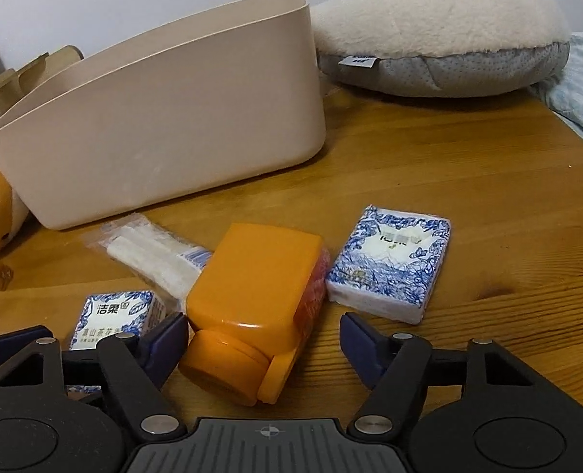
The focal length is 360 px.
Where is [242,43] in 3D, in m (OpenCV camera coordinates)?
(-0.028, -0.114, 0.192)

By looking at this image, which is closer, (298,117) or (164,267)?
(164,267)

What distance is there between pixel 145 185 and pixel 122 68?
0.312 feet

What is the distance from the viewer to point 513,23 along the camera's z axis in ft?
0.687

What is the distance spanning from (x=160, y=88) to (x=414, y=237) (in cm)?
17.2

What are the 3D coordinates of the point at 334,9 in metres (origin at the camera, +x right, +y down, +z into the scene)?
(0.044, -0.218, 0.299)

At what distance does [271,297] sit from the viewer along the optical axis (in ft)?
0.425

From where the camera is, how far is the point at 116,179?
0.247m

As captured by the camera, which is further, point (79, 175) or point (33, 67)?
point (33, 67)

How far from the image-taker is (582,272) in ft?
0.501

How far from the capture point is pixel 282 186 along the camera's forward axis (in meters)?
0.264

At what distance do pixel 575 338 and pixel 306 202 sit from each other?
7.30 inches

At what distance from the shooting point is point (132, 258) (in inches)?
8.35

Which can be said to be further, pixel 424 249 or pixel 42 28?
pixel 42 28

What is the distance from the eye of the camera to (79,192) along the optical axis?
0.251 meters

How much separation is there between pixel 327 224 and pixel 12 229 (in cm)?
30.9

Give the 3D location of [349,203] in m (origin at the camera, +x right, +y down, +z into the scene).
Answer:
(0.038, -0.022, 0.234)

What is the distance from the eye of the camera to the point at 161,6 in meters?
0.448

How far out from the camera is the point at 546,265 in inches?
6.45

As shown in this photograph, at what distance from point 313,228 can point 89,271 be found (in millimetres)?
167

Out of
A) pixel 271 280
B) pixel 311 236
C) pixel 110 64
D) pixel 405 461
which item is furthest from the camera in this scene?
pixel 110 64

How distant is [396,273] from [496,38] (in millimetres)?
208

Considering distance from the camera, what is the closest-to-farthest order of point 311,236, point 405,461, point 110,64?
point 405,461 → point 311,236 → point 110,64
